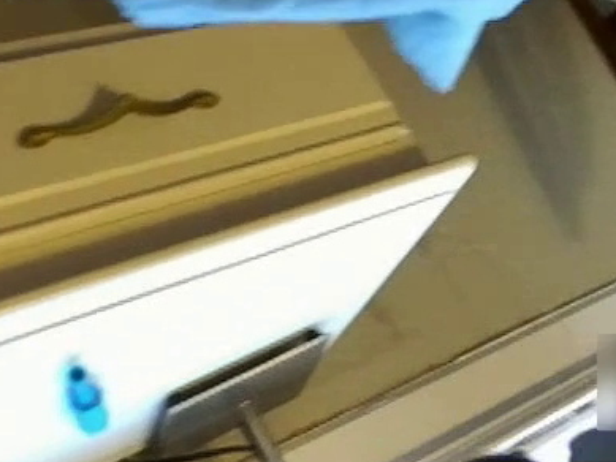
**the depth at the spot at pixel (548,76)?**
~155.3 cm

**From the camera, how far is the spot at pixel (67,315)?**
~73.9 cm

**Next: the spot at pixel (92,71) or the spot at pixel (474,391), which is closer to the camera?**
The spot at pixel (92,71)

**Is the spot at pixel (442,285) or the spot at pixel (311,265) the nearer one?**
The spot at pixel (311,265)

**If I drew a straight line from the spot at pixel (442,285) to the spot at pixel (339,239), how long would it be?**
~46.2 cm

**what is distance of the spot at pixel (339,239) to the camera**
~86.3 cm

